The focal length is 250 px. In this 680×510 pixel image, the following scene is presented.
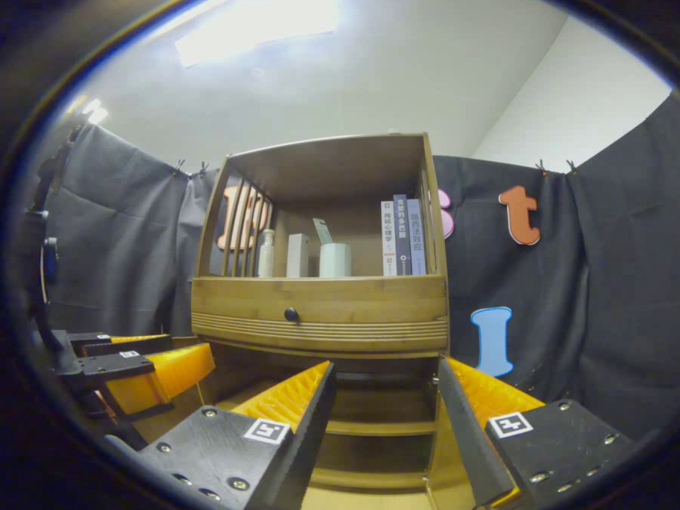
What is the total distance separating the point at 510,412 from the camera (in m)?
0.06

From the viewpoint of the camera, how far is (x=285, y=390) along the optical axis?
0.333 ft

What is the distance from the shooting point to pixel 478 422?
0.195 ft

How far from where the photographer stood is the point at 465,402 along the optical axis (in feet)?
0.25

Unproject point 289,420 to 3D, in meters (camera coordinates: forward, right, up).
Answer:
(0.074, -0.024, -0.073)

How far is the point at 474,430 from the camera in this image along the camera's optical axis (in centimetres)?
5.5

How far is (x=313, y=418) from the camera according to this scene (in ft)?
0.27

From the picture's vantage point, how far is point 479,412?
0.07 meters

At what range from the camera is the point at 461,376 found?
103mm

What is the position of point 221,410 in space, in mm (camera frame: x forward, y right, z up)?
(69, -51, -67)

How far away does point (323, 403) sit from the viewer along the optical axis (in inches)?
4.00
